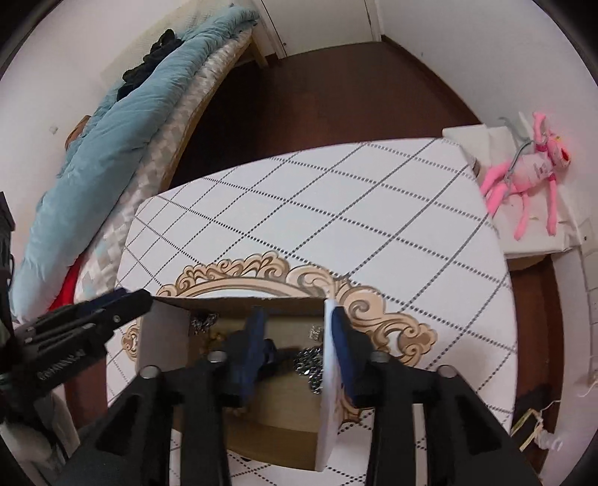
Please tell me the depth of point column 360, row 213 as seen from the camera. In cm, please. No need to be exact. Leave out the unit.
23
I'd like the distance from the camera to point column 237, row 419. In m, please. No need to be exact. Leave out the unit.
0.18
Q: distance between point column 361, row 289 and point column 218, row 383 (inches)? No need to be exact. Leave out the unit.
6
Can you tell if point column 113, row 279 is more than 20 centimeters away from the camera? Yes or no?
Yes.
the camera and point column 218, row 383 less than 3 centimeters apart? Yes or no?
No.
